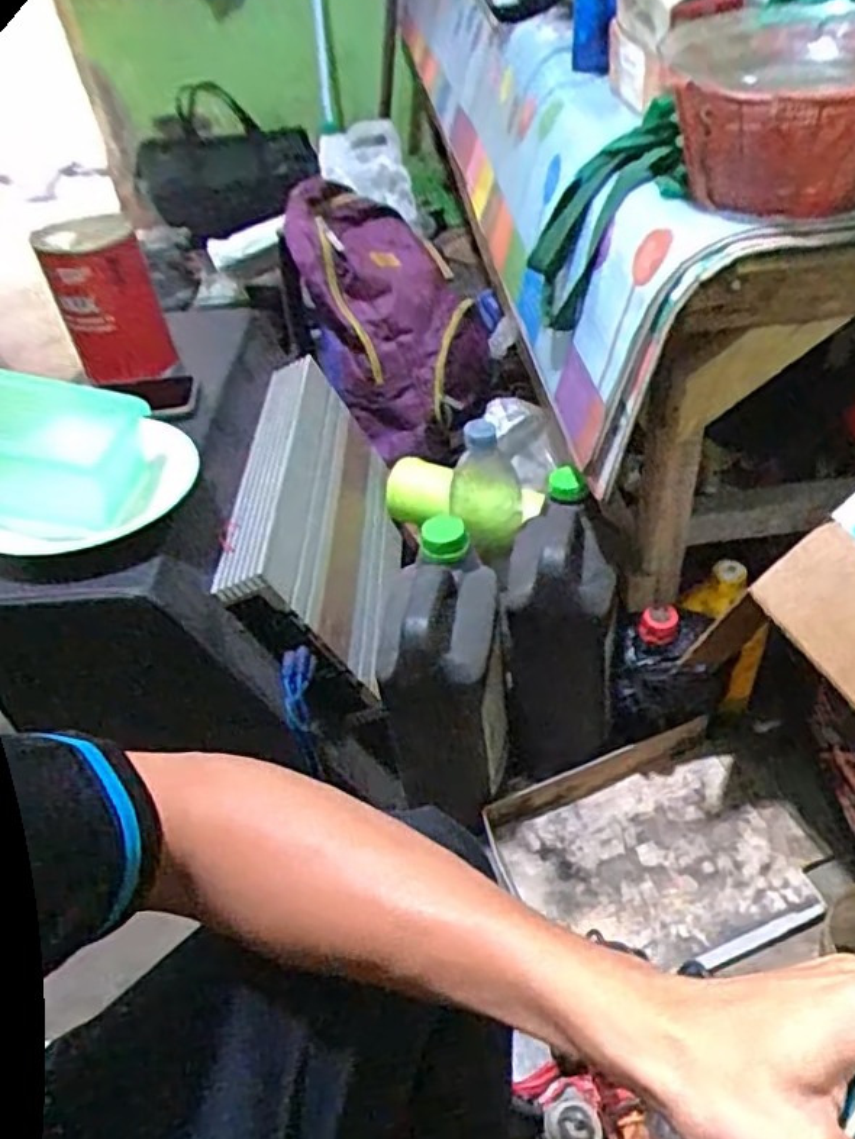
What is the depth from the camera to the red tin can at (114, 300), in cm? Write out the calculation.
Edge pixels: (75, 218), (138, 383)
Physical size across the line of sight ~ 19.8 cm
Size in pixels = sqrt((138 - 75)**2 + (383 - 218)**2) = 177 px
Focal length ~ 820 px
Distance from the camera = focal length * physical size / size in pixels = 820 * 19.8 / 177 = 91.7 cm
